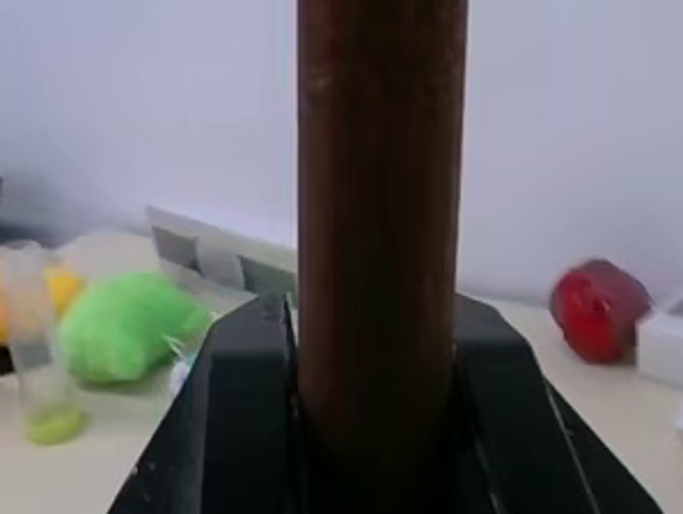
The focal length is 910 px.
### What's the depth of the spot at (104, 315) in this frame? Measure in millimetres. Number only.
595

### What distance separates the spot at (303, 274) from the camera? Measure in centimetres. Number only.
6.9

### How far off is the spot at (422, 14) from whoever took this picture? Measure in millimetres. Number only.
64

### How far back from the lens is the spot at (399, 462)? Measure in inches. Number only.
2.7

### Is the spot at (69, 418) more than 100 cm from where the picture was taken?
no

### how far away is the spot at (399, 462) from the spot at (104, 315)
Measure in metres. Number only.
0.551

